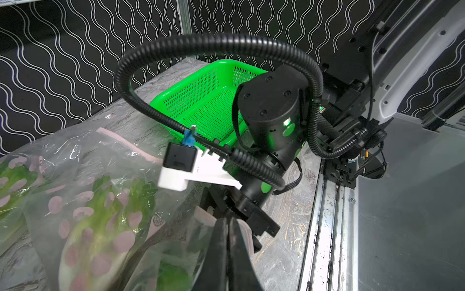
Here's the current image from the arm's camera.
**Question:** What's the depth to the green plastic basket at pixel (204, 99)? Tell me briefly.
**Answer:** I'd estimate 0.602 meters.

